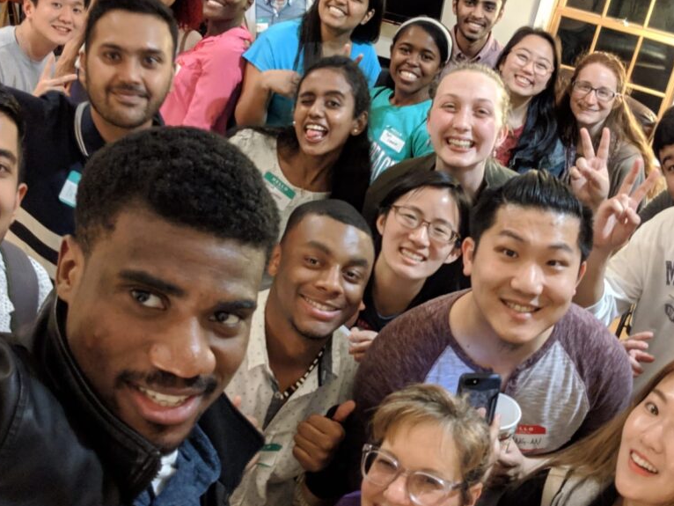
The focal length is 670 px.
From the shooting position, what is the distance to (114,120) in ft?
6.13

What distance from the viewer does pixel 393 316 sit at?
1944 mm

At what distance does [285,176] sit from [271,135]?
0.57ft

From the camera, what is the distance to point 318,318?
155 centimetres

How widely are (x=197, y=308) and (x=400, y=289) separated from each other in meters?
1.21

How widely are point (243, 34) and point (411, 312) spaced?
6.28ft

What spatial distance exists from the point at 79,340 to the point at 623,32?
5738 millimetres

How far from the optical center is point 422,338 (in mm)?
1519

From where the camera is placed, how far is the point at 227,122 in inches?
111

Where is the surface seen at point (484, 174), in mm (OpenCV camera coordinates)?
(510, -271, 2274)

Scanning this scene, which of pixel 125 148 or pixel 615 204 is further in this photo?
pixel 615 204

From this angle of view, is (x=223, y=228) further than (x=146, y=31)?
No

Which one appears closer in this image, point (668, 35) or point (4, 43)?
point (4, 43)

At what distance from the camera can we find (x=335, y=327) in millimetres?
1590

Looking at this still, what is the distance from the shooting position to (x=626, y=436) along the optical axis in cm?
133

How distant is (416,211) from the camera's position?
1.89 metres

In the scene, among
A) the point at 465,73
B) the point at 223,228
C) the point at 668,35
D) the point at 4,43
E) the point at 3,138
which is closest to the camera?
the point at 223,228

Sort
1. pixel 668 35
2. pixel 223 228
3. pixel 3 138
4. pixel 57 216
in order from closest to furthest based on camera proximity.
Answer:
1. pixel 223 228
2. pixel 3 138
3. pixel 57 216
4. pixel 668 35

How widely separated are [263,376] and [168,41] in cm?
105

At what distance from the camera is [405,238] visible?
74.1 inches

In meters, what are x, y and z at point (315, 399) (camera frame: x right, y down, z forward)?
(-0.05, 0.35, 1.60)

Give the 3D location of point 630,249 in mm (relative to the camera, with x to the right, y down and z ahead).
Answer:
(970, -12, 2157)

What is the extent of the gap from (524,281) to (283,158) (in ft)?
3.66
